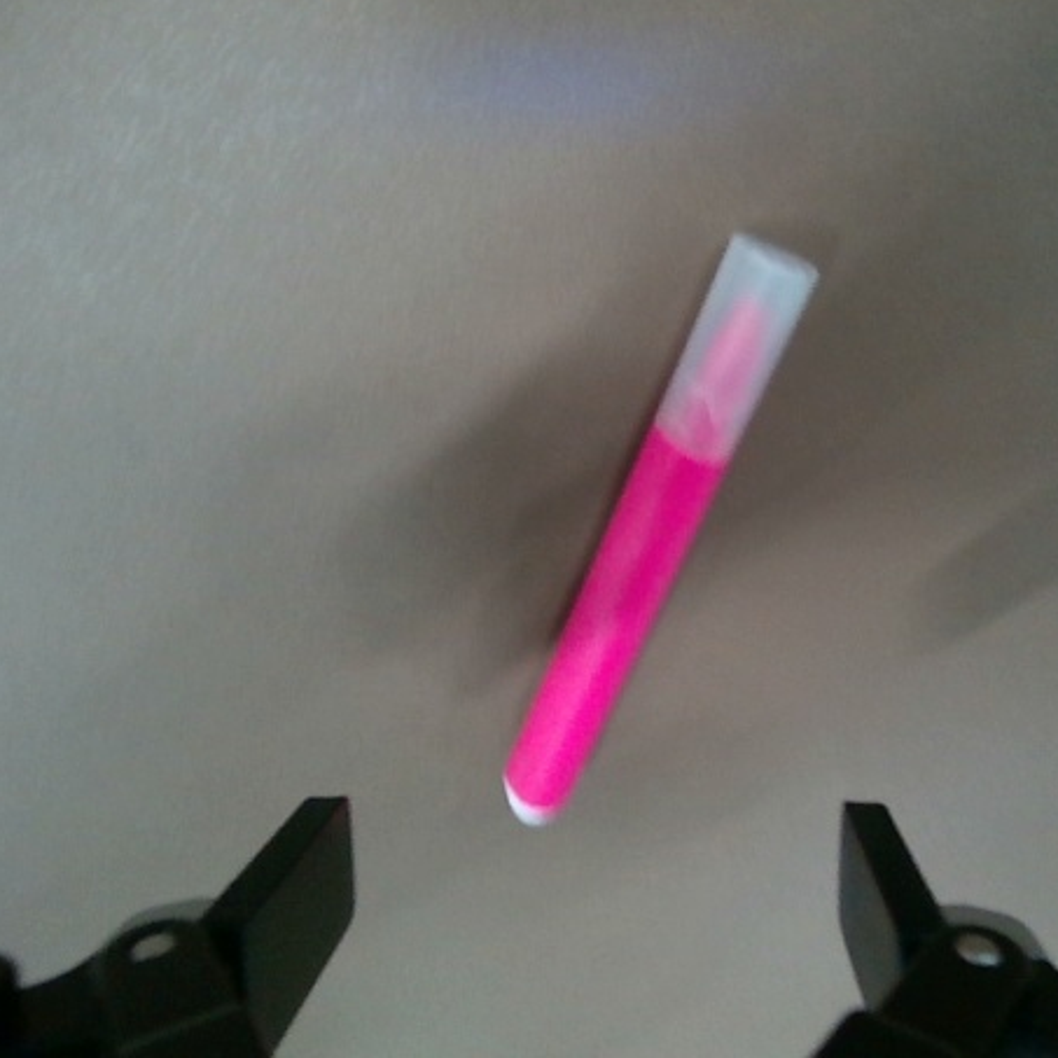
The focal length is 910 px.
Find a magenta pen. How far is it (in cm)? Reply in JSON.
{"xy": [638, 568], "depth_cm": 17.6}
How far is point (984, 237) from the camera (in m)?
0.154
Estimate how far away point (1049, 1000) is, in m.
0.103
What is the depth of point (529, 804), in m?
0.204
